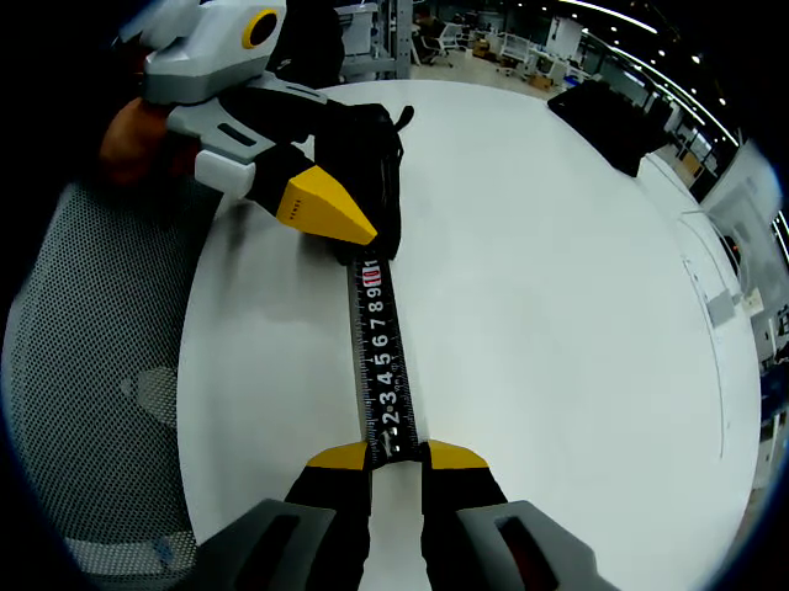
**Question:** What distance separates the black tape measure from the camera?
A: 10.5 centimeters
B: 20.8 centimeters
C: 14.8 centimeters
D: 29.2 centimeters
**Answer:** A

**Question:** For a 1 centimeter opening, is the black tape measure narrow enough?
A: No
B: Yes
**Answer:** A

